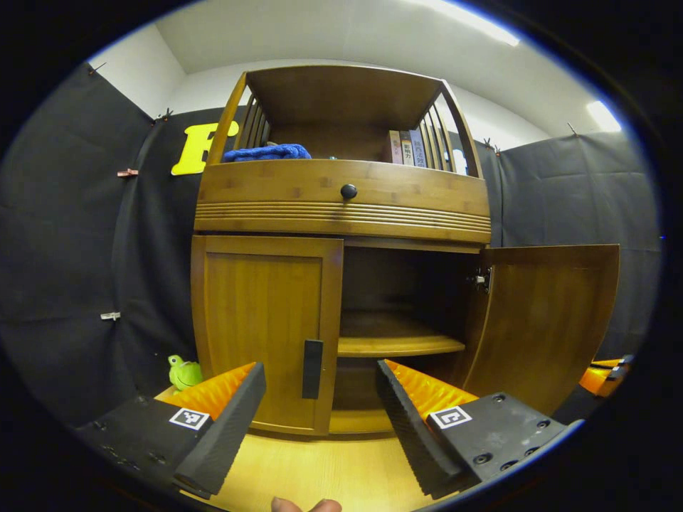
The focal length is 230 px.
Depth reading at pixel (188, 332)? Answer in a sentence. Pixel (188, 332) sits 30.1 inches from the camera.
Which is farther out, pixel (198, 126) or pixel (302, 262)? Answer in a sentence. Checking pixel (198, 126) against pixel (302, 262), the farther from the camera turns out to be pixel (198, 126).
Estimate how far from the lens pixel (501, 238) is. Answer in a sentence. The z-distance from the camera to pixel (501, 238) is 38.8 inches.
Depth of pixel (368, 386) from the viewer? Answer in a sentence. The range from the camera to pixel (368, 386) is 24.4 inches.
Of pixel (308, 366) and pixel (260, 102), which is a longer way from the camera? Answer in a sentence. Out of pixel (308, 366) and pixel (260, 102), the one further from the camera is pixel (260, 102).
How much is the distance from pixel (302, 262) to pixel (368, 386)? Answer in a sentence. From pixel (302, 262) to pixel (368, 386) it is 21.6 inches.
